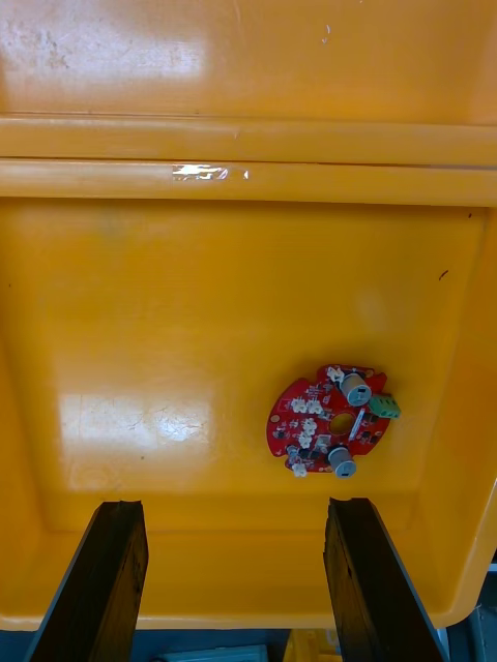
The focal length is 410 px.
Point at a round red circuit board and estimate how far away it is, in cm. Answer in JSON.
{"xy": [305, 421], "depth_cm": 27.1}
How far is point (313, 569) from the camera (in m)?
0.31
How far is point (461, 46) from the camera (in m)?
0.20
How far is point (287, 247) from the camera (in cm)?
24.1
